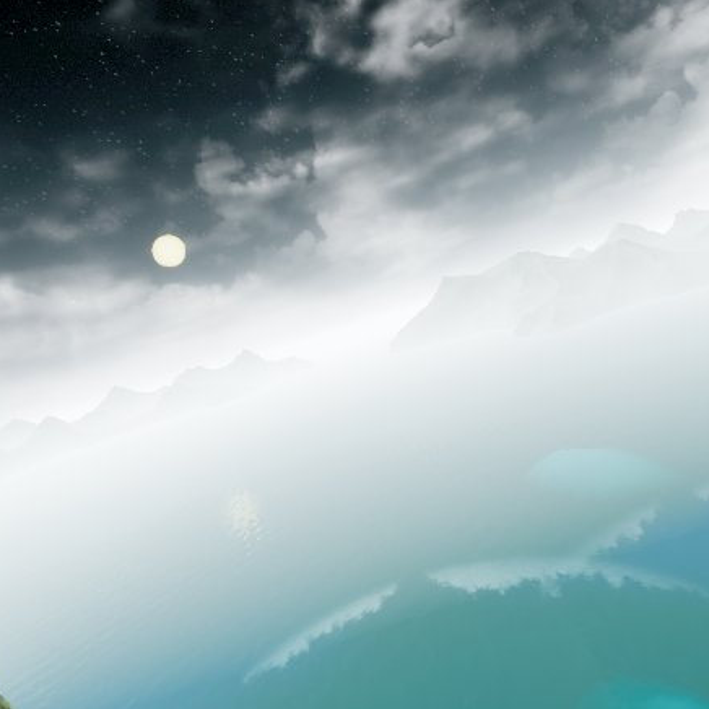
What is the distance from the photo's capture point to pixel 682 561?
7407 centimetres

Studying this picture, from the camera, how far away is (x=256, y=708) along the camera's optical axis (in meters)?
68.3

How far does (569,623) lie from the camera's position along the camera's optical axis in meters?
71.0

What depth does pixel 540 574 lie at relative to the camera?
263 ft

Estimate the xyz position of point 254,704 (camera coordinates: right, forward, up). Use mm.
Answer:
(-12509, 68883, -43069)

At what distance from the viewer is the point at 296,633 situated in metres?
82.4

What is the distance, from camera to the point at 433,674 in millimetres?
67981

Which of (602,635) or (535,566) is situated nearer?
(602,635)

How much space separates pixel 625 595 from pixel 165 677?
66090 millimetres

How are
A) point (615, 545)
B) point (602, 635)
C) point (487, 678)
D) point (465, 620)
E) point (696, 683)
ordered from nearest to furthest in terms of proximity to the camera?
1. point (696, 683)
2. point (487, 678)
3. point (602, 635)
4. point (465, 620)
5. point (615, 545)

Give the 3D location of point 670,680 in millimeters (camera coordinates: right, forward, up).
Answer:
(28264, 50041, -28903)

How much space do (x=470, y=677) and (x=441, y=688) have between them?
12.3ft

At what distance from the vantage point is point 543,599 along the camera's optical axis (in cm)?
7575

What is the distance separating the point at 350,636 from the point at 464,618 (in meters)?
16.6

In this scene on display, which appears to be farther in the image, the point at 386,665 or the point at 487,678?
the point at 386,665

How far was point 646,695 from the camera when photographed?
48.4 m

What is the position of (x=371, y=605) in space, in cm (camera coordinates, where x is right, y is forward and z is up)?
(246, 8261, -3749)

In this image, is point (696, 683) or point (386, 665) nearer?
point (696, 683)

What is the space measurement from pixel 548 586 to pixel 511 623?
9430 millimetres

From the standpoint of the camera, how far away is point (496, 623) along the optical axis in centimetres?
7202

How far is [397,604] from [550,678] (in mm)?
24904

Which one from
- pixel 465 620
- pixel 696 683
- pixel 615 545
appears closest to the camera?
pixel 696 683

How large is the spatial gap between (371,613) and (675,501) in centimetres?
4914
